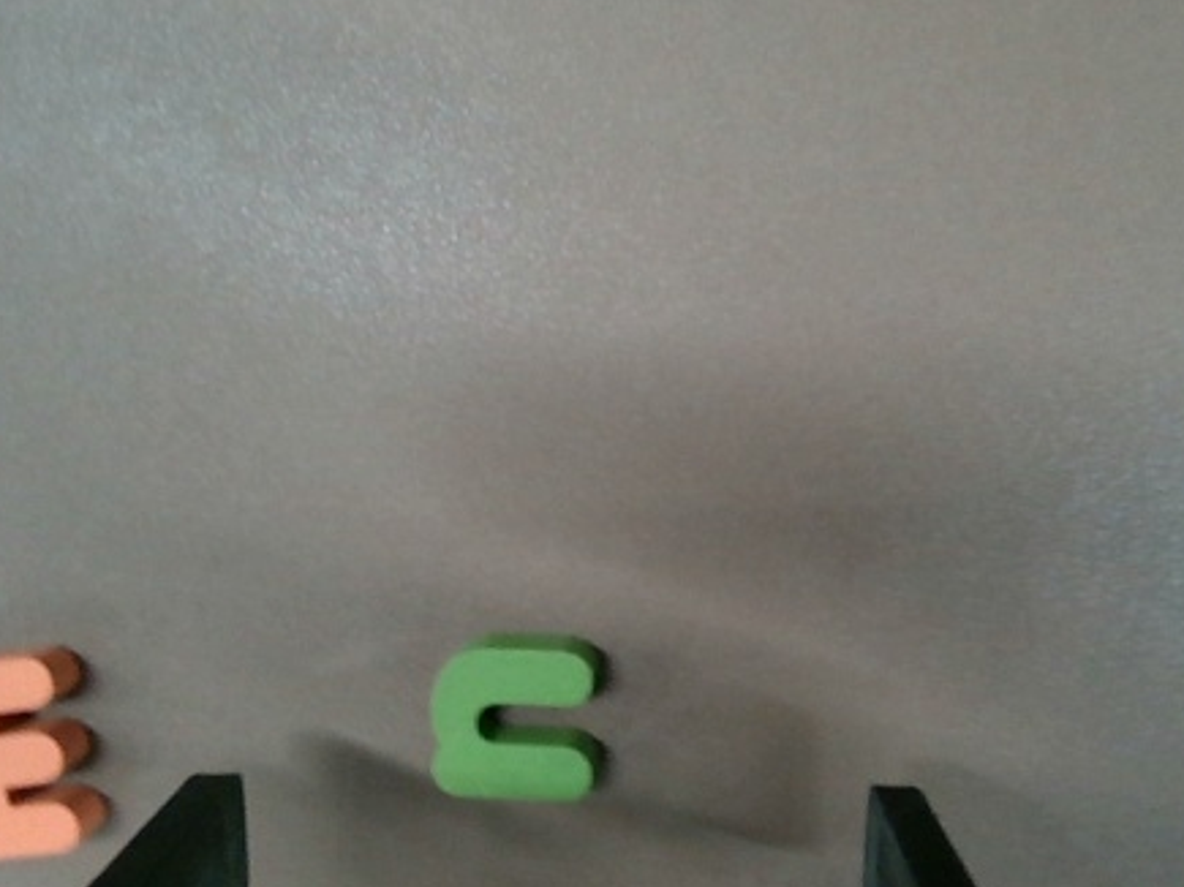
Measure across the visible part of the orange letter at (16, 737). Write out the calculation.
Physical span ≈ 3.2 cm
Edges: (1, 656), (38, 854)
Span in the image = √((38 − 1)² + (854 − 656)²) = 201 px
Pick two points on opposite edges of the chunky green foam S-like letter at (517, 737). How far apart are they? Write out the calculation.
Physical span ≈ 2.4 cm
Edges: (516, 797), (521, 634)
Span in the image = √((521 − 516)² + (797 − 634)²) = 163 px
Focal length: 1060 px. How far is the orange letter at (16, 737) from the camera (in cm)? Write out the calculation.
Distance from the camera = focal length × physical span ÷ span in the image = 1060 × 3.2 ÷ 201 = 16.9 cm
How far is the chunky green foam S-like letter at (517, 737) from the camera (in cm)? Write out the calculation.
Distance from the camera = focal length × physical span ÷ span in the image = 1060 × 2.4 ÷ 163 = 15.6 cm
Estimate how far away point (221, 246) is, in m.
0.16
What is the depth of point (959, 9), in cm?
14.8
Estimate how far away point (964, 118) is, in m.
0.15
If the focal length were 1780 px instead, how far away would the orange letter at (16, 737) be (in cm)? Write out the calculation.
Distance from the camera = focal length × physical span ÷ span in the image = 1780 × 3.2 ÷ 201 = 28.3 cm
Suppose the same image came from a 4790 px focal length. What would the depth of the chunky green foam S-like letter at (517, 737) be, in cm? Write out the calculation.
Distance from the camera = focal length × physical span ÷ span in the image = 4790 × 2.4 ÷ 163 = 70.5 cm
